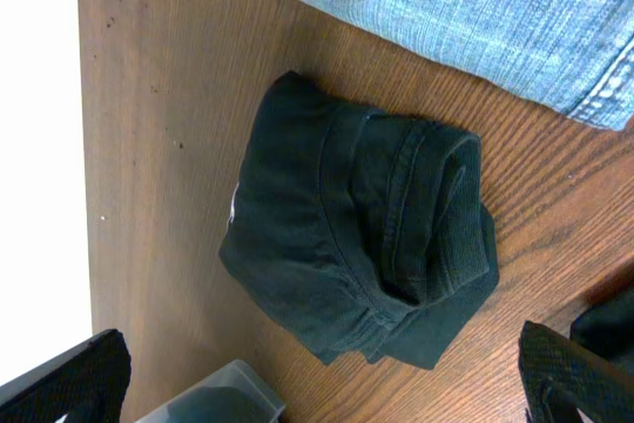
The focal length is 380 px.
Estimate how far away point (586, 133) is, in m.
0.145
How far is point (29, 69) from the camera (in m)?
0.352
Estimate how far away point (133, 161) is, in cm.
38.0
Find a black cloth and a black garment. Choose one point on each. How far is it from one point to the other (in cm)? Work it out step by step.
Black cloth: at (629, 329), depth ~ 14.9 cm
Black garment: at (357, 248), depth ~ 18.9 cm
Offset across the image ~ 10.6 cm
Depth offset = 18.9 - 14.9 = 4.0 cm
Distance = sqrt(offset across the image**2 + depth offset**2) = sqrt(10.6**2 + 4.0**2) = 11.3 cm
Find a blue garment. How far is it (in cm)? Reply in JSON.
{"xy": [579, 54], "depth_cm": 11.3}
